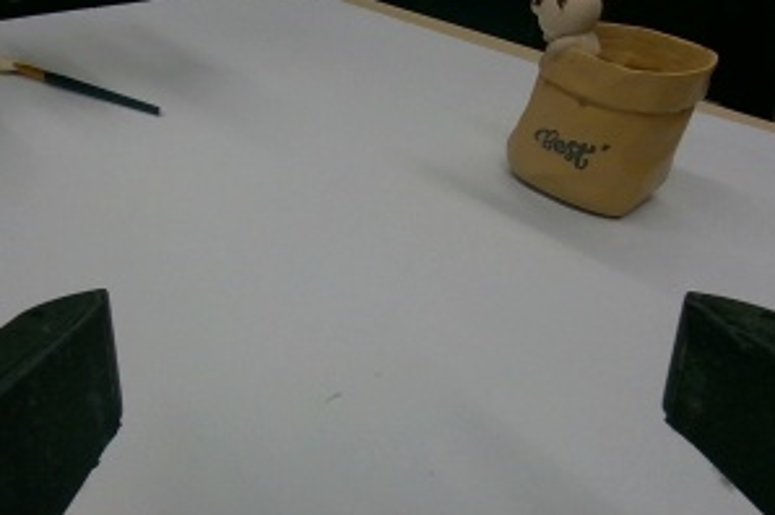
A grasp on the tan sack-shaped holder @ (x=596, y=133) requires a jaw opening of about 72mm.
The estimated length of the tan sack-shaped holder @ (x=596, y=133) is 101mm.
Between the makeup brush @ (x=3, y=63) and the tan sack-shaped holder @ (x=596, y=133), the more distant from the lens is the makeup brush.
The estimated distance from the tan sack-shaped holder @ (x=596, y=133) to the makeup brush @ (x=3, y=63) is 420mm.
